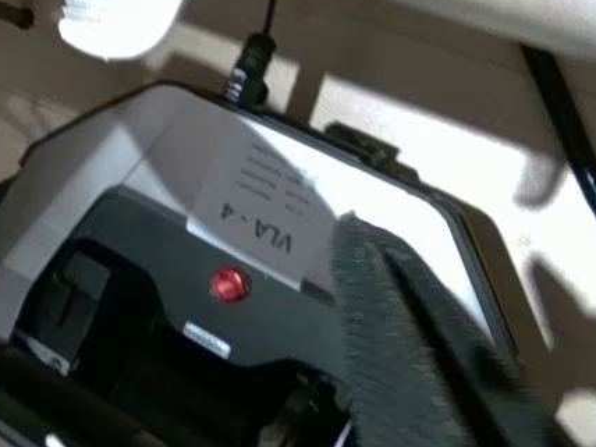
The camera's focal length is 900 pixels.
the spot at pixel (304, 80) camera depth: 96.3cm
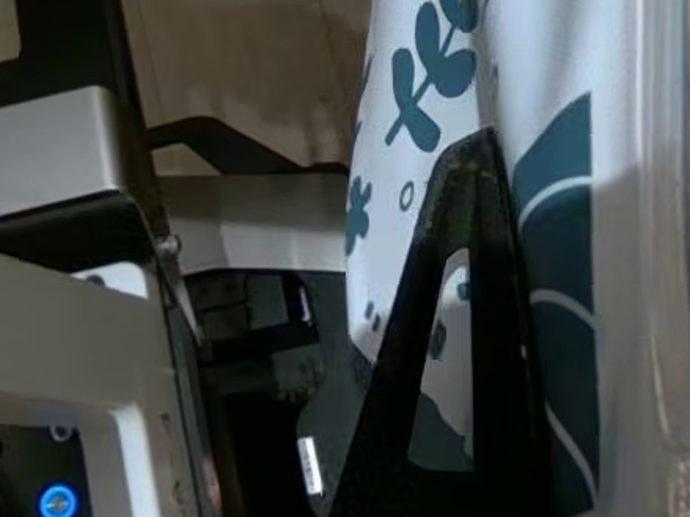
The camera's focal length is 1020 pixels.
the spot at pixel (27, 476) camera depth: 47.7cm
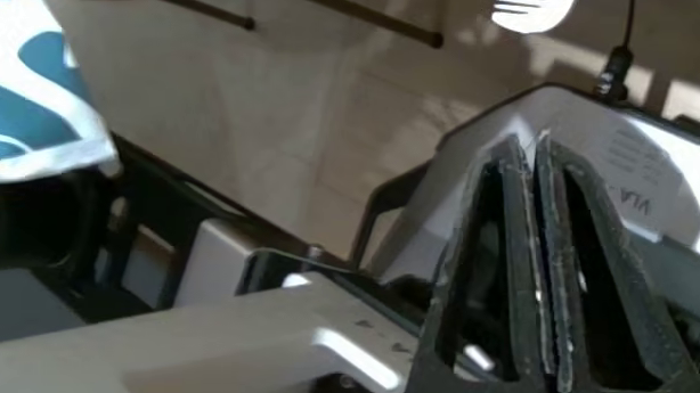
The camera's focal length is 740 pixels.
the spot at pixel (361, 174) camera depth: 125.8cm
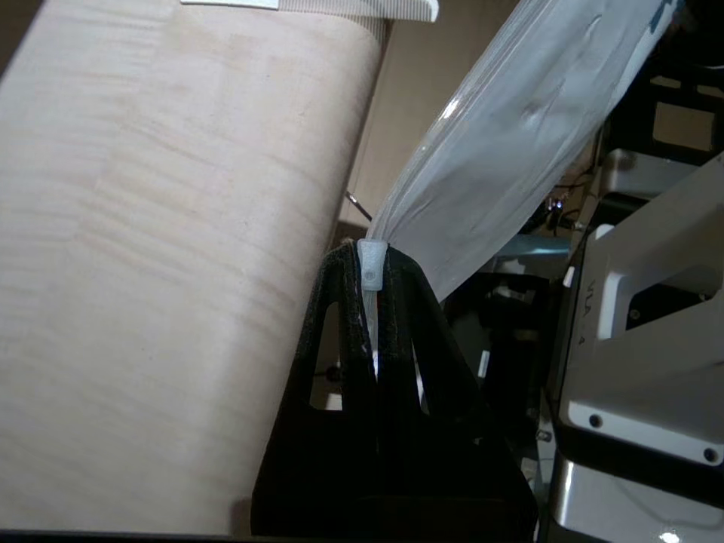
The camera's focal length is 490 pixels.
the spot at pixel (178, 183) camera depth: 27.2cm
